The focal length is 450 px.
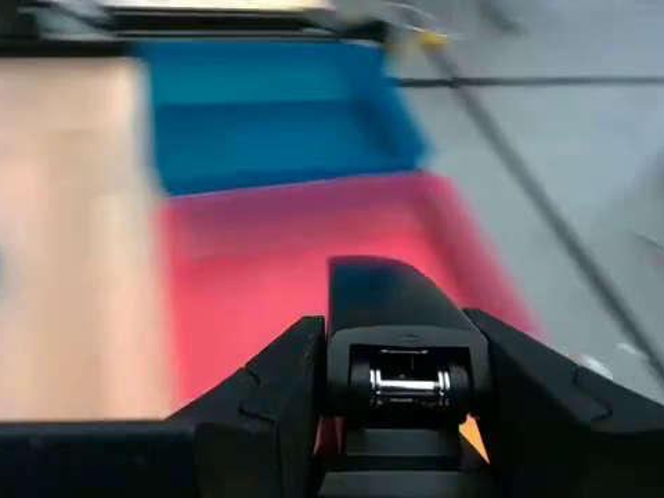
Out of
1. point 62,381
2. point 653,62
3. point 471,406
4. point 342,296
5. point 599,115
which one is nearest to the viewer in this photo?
point 471,406

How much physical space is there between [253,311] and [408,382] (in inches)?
11.80

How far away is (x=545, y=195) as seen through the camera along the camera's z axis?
1.929 m

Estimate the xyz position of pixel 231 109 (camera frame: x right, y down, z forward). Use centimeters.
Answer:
(-11.3, -15.8, 51.1)

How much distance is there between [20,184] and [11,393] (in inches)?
7.53

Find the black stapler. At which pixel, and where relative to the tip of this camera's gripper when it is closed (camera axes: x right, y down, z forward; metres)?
[386, 311], offset (-0.003, -0.005, -0.013)

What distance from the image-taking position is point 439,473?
7.5 cm

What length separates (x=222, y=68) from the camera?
0.497 m

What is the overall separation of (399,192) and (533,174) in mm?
1816

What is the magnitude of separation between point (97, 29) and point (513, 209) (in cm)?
168.2

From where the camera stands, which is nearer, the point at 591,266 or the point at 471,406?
the point at 471,406

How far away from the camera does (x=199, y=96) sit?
0.502 meters

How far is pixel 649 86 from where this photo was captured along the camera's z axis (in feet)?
8.983

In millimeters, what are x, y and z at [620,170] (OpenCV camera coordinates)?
(1442, -390, 2156)

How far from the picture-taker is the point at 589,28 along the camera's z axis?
3.011 meters

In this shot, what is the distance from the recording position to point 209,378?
0.335 m

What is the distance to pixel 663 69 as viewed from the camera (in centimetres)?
289.4

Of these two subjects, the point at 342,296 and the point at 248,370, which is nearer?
the point at 248,370
